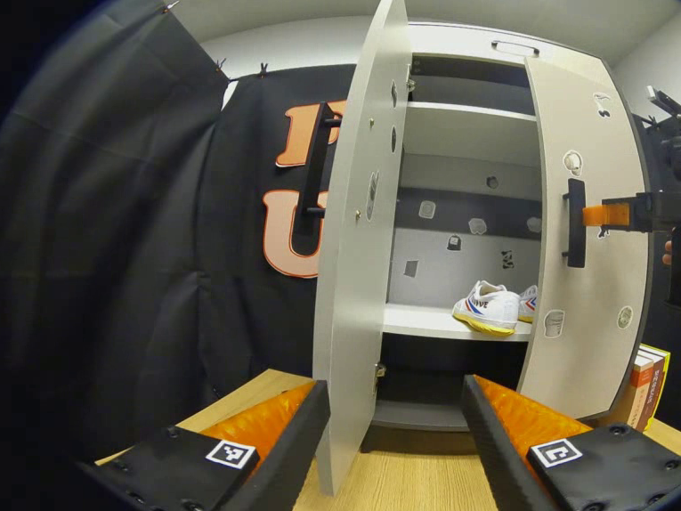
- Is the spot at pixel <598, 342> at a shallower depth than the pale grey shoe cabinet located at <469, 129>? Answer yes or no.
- Yes
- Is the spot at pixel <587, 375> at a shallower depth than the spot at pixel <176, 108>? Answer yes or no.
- Yes
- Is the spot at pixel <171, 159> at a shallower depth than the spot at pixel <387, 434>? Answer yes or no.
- No
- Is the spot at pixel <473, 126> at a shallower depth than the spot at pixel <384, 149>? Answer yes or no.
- No
